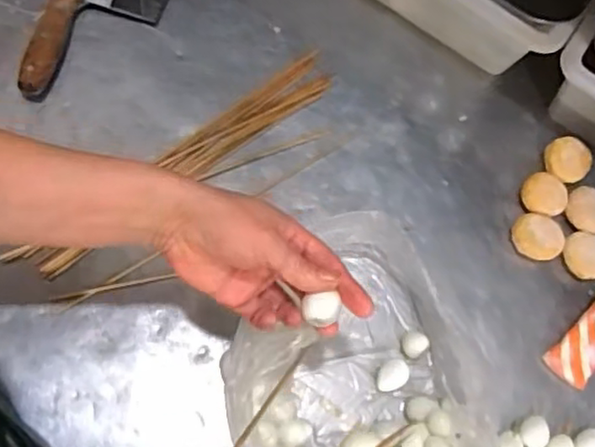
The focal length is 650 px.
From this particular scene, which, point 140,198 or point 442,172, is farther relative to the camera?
point 442,172

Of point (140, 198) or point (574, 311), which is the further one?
point (574, 311)

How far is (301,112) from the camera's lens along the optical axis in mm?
635

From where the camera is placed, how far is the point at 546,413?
21.55 inches

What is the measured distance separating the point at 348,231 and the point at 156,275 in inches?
6.82

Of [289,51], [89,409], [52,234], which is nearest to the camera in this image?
[52,234]

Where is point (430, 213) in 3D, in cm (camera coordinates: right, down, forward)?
(12.5, -0.9, 61.5)

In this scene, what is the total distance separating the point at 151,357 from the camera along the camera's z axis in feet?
1.782

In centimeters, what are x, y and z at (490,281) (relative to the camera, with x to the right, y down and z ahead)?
(17.7, 5.4, 59.7)

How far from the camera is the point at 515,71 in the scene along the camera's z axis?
2.161ft

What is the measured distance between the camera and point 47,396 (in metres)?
0.516

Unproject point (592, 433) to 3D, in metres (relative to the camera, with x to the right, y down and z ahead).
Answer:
(0.245, 0.174, 0.537)

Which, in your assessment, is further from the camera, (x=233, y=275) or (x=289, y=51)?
(x=289, y=51)

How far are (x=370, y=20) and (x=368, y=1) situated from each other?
0.066 feet

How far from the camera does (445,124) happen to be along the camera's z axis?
642 millimetres

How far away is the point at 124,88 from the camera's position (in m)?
0.622

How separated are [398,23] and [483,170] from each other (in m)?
0.172

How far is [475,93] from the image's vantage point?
0.655 m

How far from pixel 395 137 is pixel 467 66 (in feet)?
0.349

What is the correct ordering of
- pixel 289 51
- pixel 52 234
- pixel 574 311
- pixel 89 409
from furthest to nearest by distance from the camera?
pixel 289 51, pixel 574 311, pixel 89 409, pixel 52 234

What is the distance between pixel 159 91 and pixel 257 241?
0.277 m

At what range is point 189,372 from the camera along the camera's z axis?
547mm

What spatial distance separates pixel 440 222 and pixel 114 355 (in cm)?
32.0
